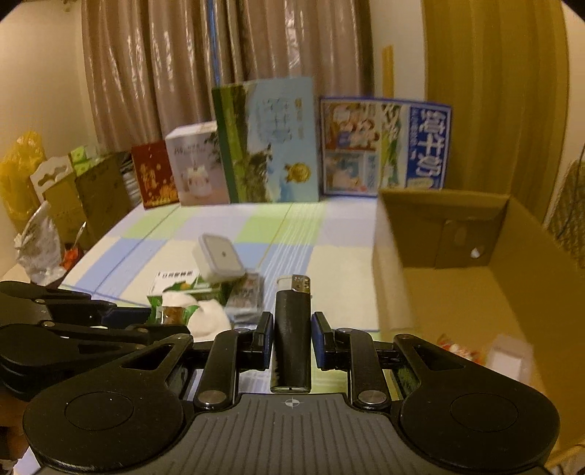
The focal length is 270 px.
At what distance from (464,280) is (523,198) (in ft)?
1.755

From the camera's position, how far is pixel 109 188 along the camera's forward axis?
3.703 feet

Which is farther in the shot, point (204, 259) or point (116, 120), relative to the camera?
point (116, 120)

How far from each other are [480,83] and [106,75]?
200.6 cm

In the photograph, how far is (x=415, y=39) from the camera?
472 mm

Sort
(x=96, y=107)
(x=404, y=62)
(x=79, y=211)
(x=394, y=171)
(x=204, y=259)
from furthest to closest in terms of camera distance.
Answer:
(x=96, y=107), (x=79, y=211), (x=404, y=62), (x=394, y=171), (x=204, y=259)

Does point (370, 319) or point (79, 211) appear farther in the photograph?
point (79, 211)

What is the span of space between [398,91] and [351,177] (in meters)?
0.448

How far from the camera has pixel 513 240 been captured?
29.2cm

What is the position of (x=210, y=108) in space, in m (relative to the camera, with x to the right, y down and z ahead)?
(-0.442, -0.801, 1.321)

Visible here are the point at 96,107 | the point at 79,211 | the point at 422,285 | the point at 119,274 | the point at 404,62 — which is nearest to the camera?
the point at 422,285

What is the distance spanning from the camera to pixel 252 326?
33.1 centimetres

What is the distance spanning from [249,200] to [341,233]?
232 mm

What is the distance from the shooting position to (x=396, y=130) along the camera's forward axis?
485 mm

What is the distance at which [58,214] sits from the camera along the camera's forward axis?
91.7cm

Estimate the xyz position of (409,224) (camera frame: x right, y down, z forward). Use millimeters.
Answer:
(160, -38, 344)

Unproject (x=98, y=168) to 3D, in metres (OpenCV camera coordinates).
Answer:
(-0.914, -0.403, 1.022)

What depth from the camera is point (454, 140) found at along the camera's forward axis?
1.784 feet

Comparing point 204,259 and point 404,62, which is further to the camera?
point 404,62

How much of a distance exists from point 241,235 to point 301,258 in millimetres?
136

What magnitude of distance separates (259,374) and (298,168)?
40.9 centimetres

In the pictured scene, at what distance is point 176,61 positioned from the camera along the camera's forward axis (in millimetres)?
1159

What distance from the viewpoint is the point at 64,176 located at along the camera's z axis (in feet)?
3.593
